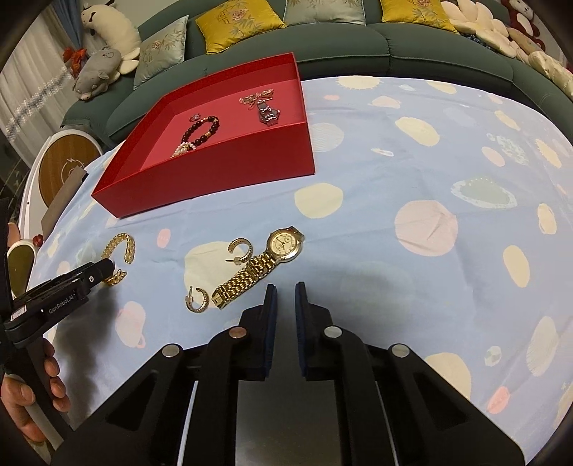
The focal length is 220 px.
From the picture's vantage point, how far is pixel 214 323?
0.412ft

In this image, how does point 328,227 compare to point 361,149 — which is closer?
point 328,227

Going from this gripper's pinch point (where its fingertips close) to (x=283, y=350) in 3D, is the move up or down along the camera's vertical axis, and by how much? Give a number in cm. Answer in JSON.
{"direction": "down", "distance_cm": 2.8}

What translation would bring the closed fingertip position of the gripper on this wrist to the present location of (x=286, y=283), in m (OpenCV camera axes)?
(-0.001, -0.006, 0.000)

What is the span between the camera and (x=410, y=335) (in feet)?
0.32

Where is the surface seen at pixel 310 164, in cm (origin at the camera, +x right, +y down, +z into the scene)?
(1.8, -5.1, 15.9)

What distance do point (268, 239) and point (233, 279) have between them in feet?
0.11

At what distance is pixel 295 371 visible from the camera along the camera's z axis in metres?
0.10

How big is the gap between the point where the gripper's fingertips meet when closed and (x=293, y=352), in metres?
0.04

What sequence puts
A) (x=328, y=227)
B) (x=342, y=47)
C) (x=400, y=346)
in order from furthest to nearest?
(x=342, y=47), (x=328, y=227), (x=400, y=346)

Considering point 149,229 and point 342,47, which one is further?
point 342,47

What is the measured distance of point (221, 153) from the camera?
147mm

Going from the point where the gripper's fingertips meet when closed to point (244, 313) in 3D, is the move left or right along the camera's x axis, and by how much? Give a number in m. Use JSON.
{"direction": "left", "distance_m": 0.020}

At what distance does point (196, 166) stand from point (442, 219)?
18.5 cm

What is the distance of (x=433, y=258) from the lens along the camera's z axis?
114mm

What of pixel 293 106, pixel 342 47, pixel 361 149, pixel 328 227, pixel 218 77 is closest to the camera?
pixel 328 227

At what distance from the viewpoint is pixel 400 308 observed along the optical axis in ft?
0.35

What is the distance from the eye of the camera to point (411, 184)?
5.70 inches

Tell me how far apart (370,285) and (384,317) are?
21 mm

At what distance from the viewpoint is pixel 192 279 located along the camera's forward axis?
14.6 centimetres

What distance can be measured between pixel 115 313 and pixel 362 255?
0.692 feet

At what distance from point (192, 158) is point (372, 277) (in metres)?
0.15

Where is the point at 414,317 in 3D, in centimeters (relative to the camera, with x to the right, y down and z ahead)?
(7.1, 4.7, 10.1)

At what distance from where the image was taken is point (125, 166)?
224 millimetres

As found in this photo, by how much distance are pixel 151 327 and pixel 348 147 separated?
0.22m

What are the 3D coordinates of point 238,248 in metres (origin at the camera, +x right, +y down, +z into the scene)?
(-0.034, 0.011, 0.150)

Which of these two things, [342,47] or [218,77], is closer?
[218,77]
